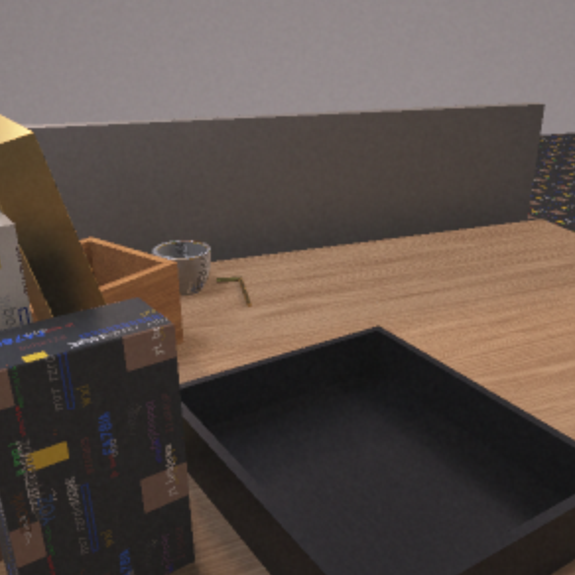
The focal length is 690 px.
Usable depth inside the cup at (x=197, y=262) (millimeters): 40 mm
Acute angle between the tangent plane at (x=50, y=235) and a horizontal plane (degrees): 90 degrees
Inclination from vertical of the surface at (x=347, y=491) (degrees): 90 degrees
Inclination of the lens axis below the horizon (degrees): 22 degrees
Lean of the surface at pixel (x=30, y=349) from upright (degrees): 89 degrees
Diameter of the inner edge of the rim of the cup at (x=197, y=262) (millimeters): 54 mm
